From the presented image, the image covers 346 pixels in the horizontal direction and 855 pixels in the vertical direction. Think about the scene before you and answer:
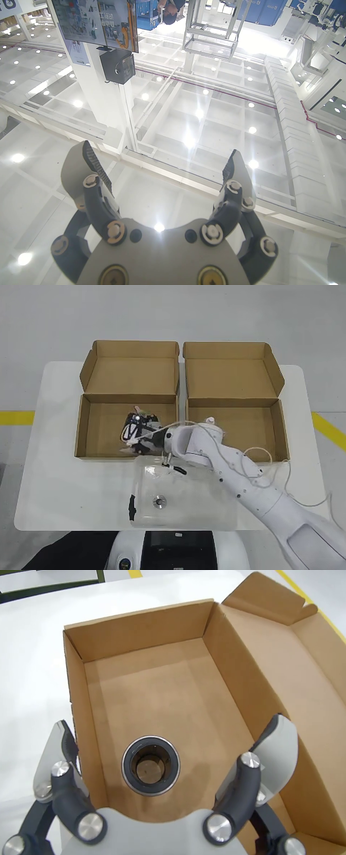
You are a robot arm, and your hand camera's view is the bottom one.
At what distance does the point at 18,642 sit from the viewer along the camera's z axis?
26.3 cm

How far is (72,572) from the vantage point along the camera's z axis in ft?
4.136

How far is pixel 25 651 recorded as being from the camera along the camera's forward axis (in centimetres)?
25.8

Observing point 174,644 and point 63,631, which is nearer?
point 63,631

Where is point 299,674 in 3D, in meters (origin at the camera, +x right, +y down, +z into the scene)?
(0.176, -0.054, 0.242)

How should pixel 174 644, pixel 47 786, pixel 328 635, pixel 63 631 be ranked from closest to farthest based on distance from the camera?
pixel 47 786 → pixel 63 631 → pixel 174 644 → pixel 328 635

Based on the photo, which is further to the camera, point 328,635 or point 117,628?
point 328,635

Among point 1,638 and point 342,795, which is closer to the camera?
point 342,795

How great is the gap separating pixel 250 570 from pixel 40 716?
1.959 m

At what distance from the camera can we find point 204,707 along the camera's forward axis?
24.6 cm

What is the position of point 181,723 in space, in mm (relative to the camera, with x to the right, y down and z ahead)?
(9, 15, 234)

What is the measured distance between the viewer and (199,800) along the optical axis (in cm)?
20.2

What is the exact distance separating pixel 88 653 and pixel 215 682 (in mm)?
193

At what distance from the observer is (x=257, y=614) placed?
10.86 inches

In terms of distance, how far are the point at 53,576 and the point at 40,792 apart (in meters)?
1.827

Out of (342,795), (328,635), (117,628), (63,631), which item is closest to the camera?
(342,795)

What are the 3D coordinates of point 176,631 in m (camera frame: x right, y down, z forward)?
(0.003, -0.126, 0.263)

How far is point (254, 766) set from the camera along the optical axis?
0.084 metres

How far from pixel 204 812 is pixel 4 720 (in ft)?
0.953

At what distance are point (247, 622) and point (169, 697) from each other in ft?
0.516

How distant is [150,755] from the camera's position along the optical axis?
188 millimetres

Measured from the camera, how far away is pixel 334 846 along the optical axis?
0.491 feet
